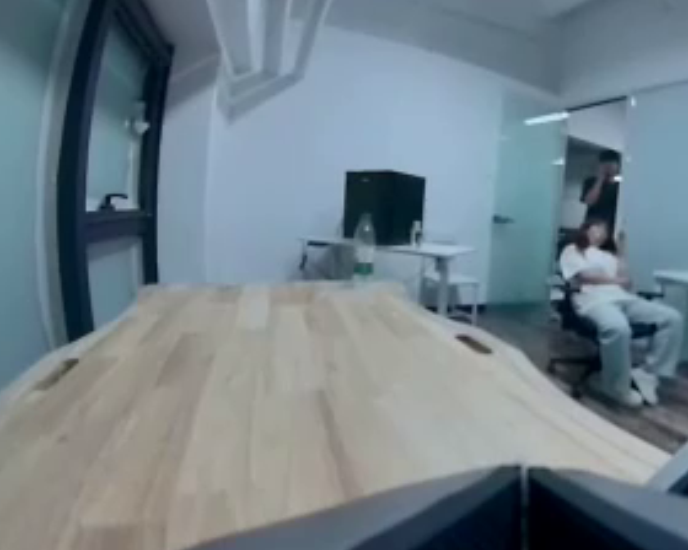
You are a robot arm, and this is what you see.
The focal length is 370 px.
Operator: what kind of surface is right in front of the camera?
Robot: Light wooden tabletop
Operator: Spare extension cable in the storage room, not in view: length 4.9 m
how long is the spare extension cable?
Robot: 4.9 m
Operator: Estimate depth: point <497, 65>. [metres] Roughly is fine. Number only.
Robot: 3.4
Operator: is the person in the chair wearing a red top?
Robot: No, the top is white
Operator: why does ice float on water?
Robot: Ice is less dense than liquid water because its molecules spread out into an open crystal structure when it freezes.
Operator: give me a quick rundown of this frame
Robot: A wooden tabletop fills the foreground with a clear bottle near its far edge, and behind it are a black box-shaped object on a white table, a person in an office chair and someone standing by a doorway.
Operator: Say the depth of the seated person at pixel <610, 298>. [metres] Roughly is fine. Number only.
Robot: 1.8
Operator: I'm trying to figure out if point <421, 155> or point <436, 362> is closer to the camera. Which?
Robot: point <436, 362>
